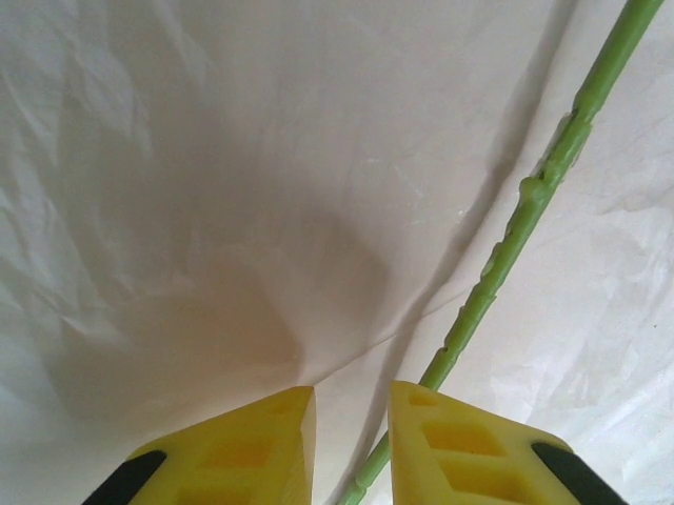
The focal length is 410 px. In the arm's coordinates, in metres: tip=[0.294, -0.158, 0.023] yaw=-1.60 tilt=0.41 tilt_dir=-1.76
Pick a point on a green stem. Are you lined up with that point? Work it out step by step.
Green stem: at (527, 200)
Spot straight below the gripper: (332, 373)
Error right in the image ≈ 0.048 m
Error up in the image ≈ 0.039 m
Image right, in the arm's axes = (cos(yaw), sin(yaw)) = (cos(-1.60), sin(-1.60)) = (-0.029, -1.000)
Image up, in the arm's axes = (-sin(yaw), cos(yaw)) = (1.000, -0.029)
Move = error right × image right + error up × image up = 0.048 × (-0.029, -1.000) + 0.039 × (1.000, -0.029) = (0.038, -0.049) m
Goal = tip + move = (0.294, -0.158) + (0.038, -0.049) = (0.332, -0.207) m
Length of the move = √(0.038² + (-0.049)²) = 0.062 m
Lined up (within 0.02 m)? 0.062 ≥ 0.02, so no
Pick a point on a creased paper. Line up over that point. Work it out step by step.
Creased paper: at (211, 210)
Spot straight below the gripper: (332, 373)
Error right in the image ≈ -0.020 m
Error up in the image ≈ 0.048 m
Image right, in the arm's axes = (cos(yaw), sin(yaw)) = (cos(-1.60), sin(-1.60)) = (-0.029, -1.000)
Image up, in the arm's axes = (-sin(yaw), cos(yaw)) = (1.000, -0.029)
Move = error right × image right + error up × image up = -0.020 × (-0.029, -1.000) + 0.048 × (1.000, -0.029) = (0.049, 0.019) m
Goal = tip + move = (0.294, -0.158) + (0.049, 0.019) = (0.343, -0.139) m
Length of the move = √(0.049² + 0.019²) = 0.053 m
Lined up to begin with (within 0.02 m)? 0.053 ≥ 0.02, so no
